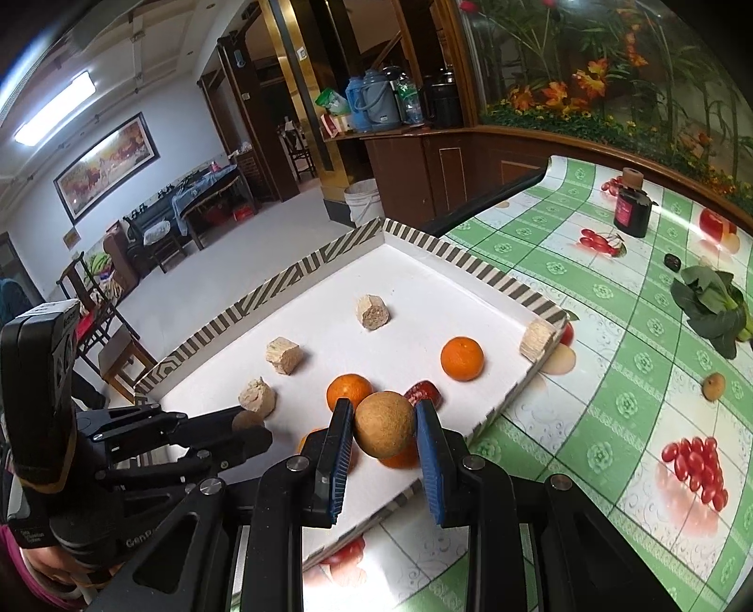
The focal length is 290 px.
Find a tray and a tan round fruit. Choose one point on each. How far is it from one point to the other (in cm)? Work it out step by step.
Tray: at (437, 292), depth ≈ 26.2 cm
Tan round fruit: at (385, 417), depth ≈ 10.5 cm
Difference in the image plane ≈ 8.7 cm
Depth difference = 26.2 − 10.5 = 15.7 cm
Straight-line distance = √(difference in the image plane² + depth difference²) = √(8.7² + 15.7²) = 17.9 cm
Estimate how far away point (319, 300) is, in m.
0.285
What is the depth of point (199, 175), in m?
3.013
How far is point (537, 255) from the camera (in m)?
0.281
